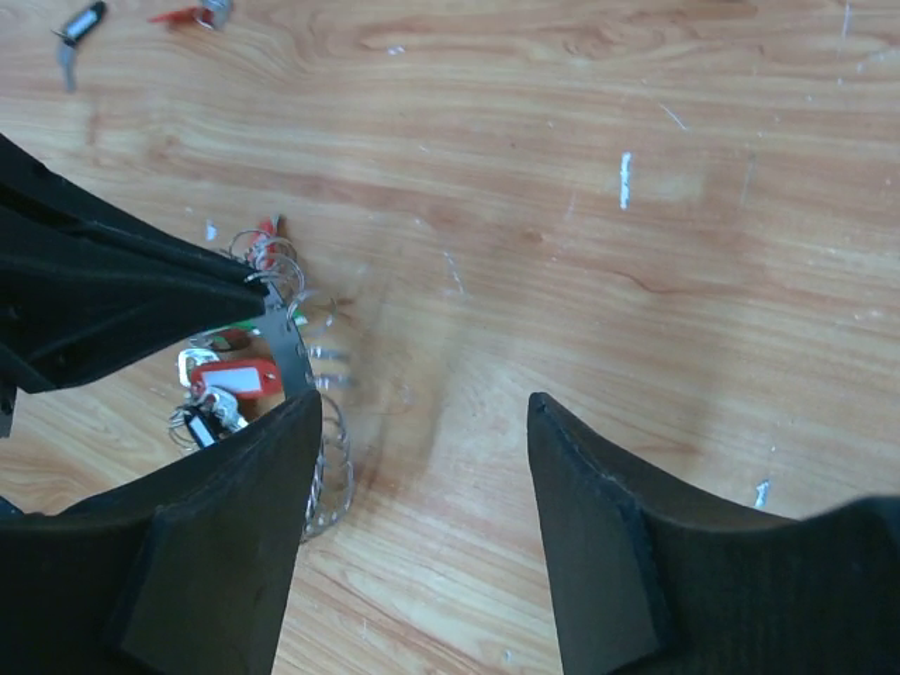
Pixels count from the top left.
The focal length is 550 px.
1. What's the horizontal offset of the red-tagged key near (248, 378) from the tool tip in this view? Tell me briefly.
Should be 0.100 metres to the left.
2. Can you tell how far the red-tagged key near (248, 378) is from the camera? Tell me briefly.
The camera is 0.293 metres from the red-tagged key near (248, 378).
